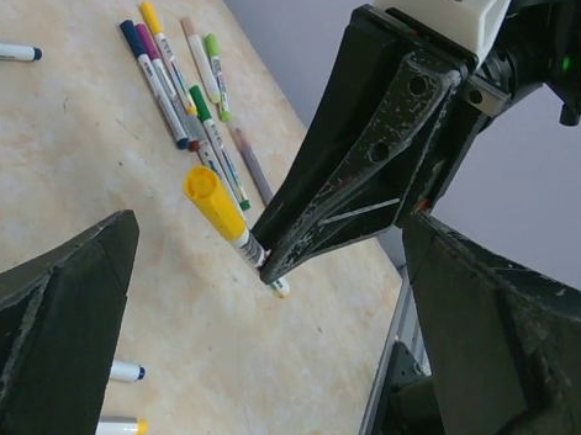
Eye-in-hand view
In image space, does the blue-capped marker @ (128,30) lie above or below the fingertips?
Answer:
Above
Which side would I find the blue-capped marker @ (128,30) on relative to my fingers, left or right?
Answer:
Left
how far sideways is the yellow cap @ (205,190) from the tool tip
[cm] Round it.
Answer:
2 cm left
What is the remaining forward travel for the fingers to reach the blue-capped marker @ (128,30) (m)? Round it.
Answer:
0.31 m
